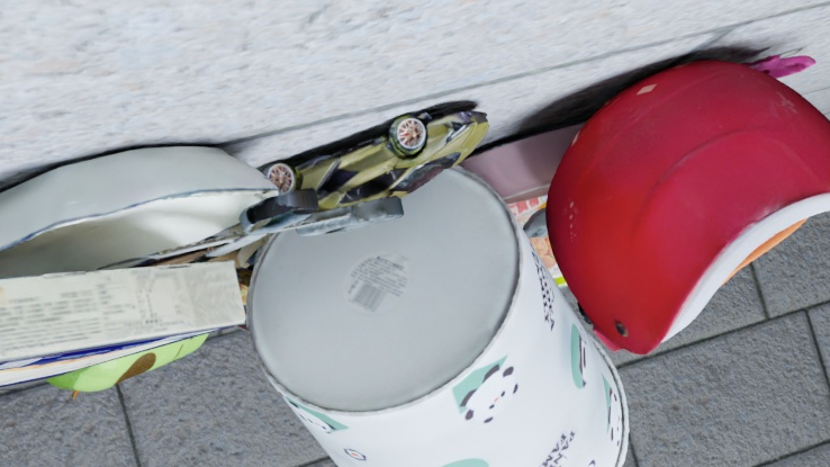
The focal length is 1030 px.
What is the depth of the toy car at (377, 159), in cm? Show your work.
Opposite edges: (283, 193), (487, 118)
Real size across the view ≈ 13.1 cm
Size in pixels = √((487 - 283)² + (193 - 118)²) = 217 px
Depth = focal length · real size / size in pixels = 1030 · 13.1 / 217 = 62.2 cm
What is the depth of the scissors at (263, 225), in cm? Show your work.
Opposite edges: (102, 267), (400, 198)
Real size across the view ≈ 17.3 cm
Size in pixels = √((400 - 102)² + (267 - 198)²) = 306 px
Depth = focal length · real size / size in pixels = 1030 · 17.3 / 306 = 58.2 cm
